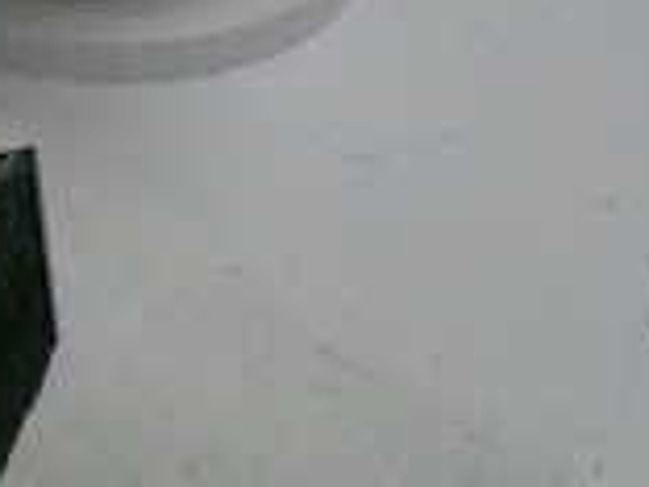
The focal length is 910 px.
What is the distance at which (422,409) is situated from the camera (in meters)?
0.199

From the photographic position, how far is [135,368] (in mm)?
201

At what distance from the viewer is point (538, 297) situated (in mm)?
225

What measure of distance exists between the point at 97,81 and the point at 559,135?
0.462 feet

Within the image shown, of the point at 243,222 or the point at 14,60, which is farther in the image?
the point at 14,60

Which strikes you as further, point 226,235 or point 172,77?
point 172,77

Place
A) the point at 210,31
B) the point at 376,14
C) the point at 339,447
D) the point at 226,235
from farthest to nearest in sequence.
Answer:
1. the point at 376,14
2. the point at 210,31
3. the point at 226,235
4. the point at 339,447

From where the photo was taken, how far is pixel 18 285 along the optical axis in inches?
3.83

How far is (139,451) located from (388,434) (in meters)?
0.053

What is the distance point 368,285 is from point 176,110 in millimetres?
86

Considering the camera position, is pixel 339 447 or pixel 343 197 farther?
pixel 343 197

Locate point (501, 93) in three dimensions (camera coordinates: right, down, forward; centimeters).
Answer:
(5.5, -4.7, 28.7)

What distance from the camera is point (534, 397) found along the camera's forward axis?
0.669 ft

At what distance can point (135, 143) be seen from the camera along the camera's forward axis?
256 mm

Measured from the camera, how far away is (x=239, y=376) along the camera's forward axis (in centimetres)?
20.1

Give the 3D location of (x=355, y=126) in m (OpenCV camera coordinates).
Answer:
(0.009, -0.034, 0.269)

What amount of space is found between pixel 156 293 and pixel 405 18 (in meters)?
0.148

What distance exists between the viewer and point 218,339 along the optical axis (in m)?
0.209

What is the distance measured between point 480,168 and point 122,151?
0.101 meters

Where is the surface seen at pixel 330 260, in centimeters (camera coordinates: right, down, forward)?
(0.1, 0.4, 22.9)

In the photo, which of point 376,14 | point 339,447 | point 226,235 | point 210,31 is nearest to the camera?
point 339,447

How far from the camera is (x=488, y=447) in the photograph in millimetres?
194

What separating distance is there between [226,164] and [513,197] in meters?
0.080
